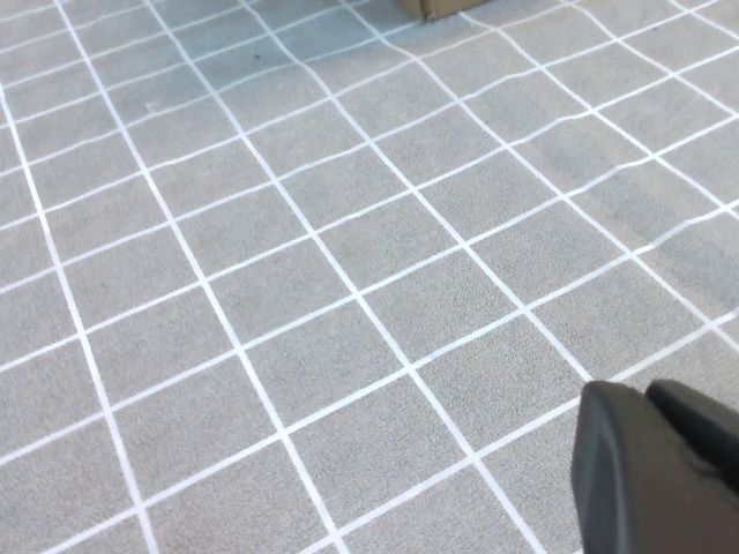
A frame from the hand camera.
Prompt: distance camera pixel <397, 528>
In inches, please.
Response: 8.2

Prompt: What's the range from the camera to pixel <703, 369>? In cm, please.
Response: 23.2

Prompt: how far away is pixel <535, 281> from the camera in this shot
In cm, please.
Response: 26.3

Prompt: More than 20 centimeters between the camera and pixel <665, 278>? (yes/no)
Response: yes

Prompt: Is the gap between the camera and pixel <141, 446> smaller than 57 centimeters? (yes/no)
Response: yes

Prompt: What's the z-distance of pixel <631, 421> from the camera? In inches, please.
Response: 3.7

